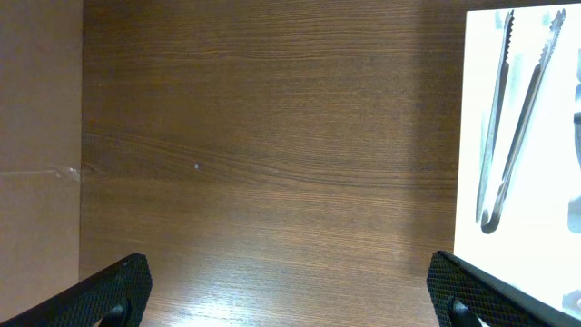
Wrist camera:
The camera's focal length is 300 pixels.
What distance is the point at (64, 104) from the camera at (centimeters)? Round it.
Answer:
The point at (64, 104) sits 45 cm from the camera.
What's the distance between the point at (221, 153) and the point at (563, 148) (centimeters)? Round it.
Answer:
The point at (563, 148) lies at a distance from the point at (221, 153) of about 41 cm.
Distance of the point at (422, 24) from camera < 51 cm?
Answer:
yes
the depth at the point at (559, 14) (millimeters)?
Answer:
The point at (559, 14) lies at roughly 278 mm from the camera.
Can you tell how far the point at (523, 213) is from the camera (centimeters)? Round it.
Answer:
In camera coordinates, the point at (523, 213) has a depth of 33 cm.
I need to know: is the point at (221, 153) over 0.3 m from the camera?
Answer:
yes
